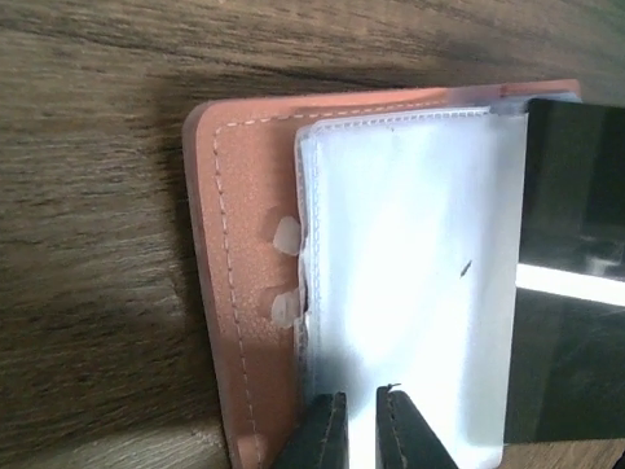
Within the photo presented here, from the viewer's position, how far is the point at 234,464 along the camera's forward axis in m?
0.086

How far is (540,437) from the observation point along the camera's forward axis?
0.416 feet

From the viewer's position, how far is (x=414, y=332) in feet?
0.332

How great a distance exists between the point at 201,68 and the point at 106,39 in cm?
1.4

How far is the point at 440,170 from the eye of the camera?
0.098m

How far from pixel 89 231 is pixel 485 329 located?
3.31 inches

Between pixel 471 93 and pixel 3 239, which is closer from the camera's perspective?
pixel 3 239

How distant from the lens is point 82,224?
70 mm

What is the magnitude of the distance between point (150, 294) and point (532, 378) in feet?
0.310

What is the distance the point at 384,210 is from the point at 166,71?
0.043 m

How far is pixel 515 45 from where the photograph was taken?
0.480 feet

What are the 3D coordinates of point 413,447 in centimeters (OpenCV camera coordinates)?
(1.4, 2.9, 6.8)

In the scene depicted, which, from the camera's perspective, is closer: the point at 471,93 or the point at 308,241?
the point at 308,241

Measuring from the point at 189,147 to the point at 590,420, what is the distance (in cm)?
12.2

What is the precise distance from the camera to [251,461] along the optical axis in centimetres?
8.6

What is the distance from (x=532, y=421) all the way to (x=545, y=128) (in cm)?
7.4

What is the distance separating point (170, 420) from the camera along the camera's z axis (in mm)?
80

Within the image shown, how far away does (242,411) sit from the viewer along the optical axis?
3.33 inches

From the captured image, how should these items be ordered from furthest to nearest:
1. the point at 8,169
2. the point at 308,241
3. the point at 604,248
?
the point at 604,248 > the point at 308,241 > the point at 8,169

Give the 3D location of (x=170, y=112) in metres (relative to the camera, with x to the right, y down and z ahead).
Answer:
(-0.021, -0.018, 0.077)

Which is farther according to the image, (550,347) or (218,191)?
(550,347)

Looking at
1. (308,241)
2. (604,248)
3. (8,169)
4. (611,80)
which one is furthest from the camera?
(611,80)

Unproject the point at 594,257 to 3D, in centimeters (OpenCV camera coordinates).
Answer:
(6.7, 0.5, 11.5)
